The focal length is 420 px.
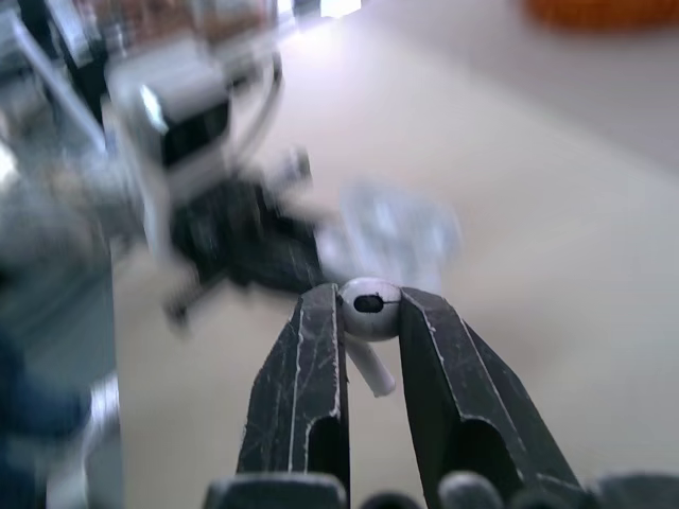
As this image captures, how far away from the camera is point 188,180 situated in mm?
200

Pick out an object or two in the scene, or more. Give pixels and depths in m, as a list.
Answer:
- white earbud (368,300): 0.093 m

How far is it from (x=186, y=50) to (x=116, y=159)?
4.10 inches

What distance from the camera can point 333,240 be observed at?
17.8cm

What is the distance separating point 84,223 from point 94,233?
0.040ft

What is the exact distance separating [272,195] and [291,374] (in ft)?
0.504

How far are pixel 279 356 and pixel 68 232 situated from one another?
270mm

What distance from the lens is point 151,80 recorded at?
0.533ft

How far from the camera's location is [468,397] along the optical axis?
0.201 ft

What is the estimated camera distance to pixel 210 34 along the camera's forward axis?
0.577ft

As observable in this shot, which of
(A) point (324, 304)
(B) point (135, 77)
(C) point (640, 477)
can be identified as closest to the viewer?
(C) point (640, 477)

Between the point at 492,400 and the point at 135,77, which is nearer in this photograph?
the point at 492,400

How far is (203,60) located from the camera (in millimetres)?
168

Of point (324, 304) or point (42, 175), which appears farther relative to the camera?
point (42, 175)

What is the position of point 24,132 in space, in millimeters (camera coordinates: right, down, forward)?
(-198, -77, 255)

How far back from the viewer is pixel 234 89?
185 millimetres

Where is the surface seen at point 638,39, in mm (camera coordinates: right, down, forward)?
(262, -191, 362)

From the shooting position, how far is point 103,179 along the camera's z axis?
9.62 inches
